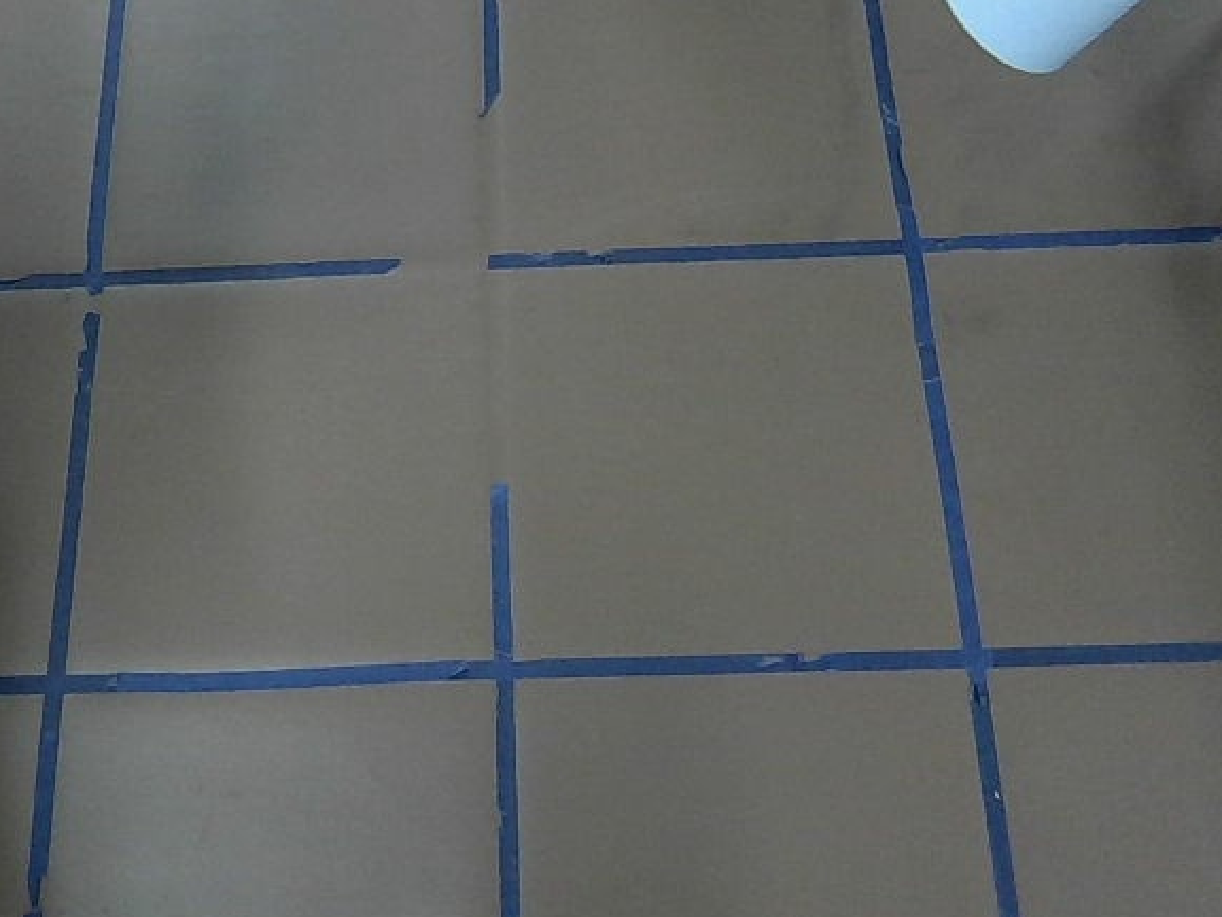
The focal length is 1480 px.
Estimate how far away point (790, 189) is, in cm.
89.5
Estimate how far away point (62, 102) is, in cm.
94.6
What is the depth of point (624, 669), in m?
0.780
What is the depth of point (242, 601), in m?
0.805
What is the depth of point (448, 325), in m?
0.868
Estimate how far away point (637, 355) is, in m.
0.854
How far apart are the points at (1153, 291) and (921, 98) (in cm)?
17.5
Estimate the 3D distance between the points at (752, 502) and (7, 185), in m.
0.491
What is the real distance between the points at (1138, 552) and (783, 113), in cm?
32.1
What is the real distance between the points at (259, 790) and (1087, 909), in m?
0.414
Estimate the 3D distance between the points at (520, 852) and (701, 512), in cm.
20.2
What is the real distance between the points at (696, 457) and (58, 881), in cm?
40.1
